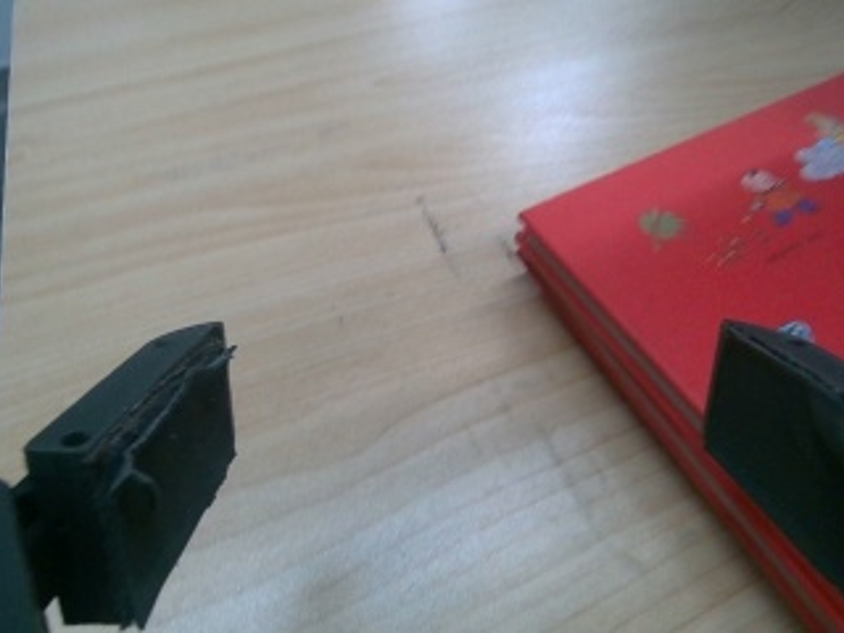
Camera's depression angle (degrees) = 54
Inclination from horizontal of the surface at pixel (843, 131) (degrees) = 1
